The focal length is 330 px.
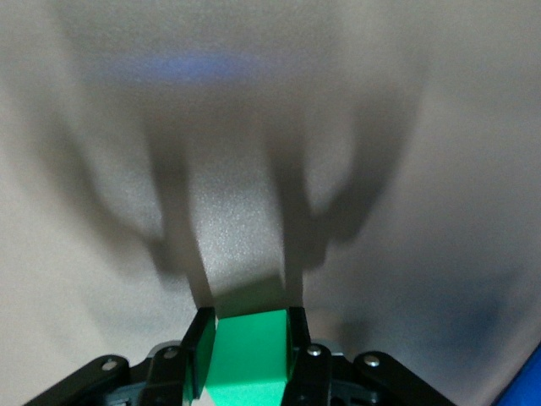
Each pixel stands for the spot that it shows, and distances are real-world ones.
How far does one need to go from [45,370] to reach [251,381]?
11.9 cm

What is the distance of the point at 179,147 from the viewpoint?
0.12 meters

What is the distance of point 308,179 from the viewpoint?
13.0 cm

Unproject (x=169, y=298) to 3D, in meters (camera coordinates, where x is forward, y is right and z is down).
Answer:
(0.153, -0.048, 0.044)

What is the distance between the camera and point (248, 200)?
131 millimetres

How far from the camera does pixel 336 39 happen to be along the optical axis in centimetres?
10.4

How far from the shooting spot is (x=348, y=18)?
10.1 cm

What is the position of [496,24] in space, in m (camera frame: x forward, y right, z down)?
(0.108, 0.075, -0.060)

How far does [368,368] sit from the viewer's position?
0.10 metres

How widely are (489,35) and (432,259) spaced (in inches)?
4.01

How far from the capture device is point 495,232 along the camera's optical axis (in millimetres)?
161

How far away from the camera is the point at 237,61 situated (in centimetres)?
10.3

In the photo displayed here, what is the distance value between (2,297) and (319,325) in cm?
15.0

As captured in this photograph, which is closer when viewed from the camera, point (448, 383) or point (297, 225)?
point (297, 225)

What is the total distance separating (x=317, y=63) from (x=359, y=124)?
28 millimetres

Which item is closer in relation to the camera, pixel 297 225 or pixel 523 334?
pixel 297 225

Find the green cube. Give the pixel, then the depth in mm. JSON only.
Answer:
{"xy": [249, 355], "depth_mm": 137}

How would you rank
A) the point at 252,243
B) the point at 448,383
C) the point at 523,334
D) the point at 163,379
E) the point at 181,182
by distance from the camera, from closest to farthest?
1. the point at 163,379
2. the point at 181,182
3. the point at 252,243
4. the point at 523,334
5. the point at 448,383
